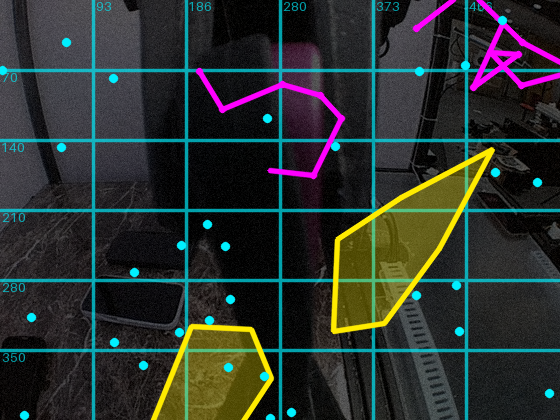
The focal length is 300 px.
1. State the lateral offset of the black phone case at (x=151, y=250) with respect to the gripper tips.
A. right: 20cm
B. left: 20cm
B. left: 20cm
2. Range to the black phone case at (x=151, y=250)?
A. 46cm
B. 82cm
A. 46cm
